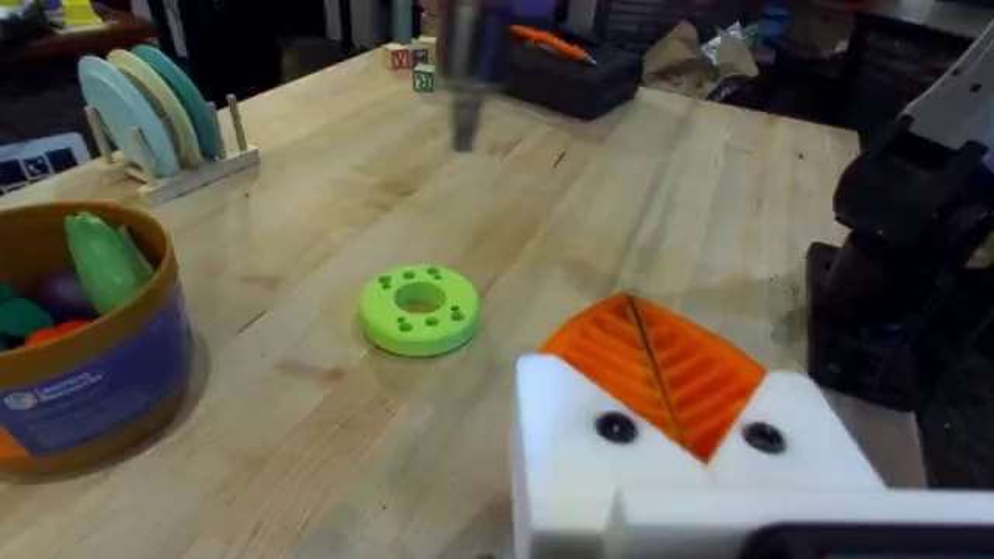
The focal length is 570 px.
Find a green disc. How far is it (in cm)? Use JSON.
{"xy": [420, 300], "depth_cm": 43.4}
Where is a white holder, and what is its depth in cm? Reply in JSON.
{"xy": [160, 188], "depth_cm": 52.7}
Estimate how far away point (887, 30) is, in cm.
157.8
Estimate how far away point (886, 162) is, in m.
0.38
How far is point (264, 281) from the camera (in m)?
0.45
